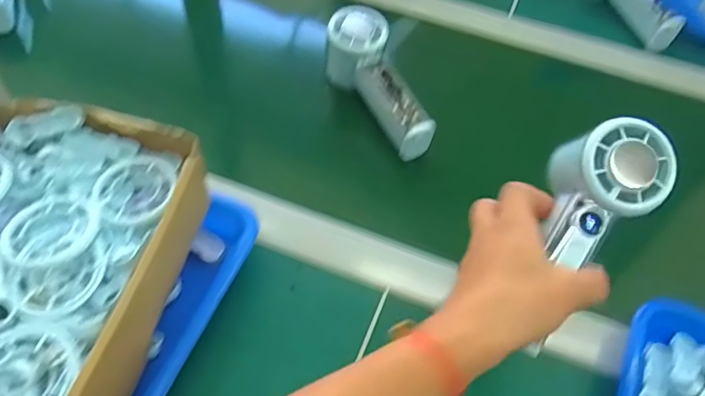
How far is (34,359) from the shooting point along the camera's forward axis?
31.1cm

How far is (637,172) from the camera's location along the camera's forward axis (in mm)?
319

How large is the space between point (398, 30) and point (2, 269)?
1.684 feet

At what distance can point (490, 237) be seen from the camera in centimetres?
32.0

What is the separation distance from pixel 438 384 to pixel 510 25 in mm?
492

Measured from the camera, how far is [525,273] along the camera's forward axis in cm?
28.9

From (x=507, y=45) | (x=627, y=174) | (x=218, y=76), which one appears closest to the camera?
(x=627, y=174)

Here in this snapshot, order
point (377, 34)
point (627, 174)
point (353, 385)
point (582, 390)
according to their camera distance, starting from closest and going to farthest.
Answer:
1. point (353, 385)
2. point (627, 174)
3. point (582, 390)
4. point (377, 34)

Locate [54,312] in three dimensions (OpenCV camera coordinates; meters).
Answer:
(-0.174, 0.067, 0.323)

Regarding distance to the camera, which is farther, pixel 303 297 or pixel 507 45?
pixel 507 45

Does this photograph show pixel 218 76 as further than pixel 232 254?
Yes

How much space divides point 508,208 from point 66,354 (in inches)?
10.67

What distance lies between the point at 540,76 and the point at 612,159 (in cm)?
34.5

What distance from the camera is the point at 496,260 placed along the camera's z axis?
301 mm

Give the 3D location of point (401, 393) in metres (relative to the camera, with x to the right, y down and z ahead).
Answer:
(0.023, 0.092, 0.257)

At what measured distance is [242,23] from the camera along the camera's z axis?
78.4 centimetres

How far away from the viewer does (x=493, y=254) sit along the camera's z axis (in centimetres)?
30.7

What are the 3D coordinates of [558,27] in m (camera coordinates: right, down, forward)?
(0.237, -0.197, 0.622)

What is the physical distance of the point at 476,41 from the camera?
0.637m

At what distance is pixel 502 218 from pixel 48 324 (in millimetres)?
273

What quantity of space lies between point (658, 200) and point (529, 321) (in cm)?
11.7

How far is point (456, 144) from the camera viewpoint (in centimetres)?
67.5
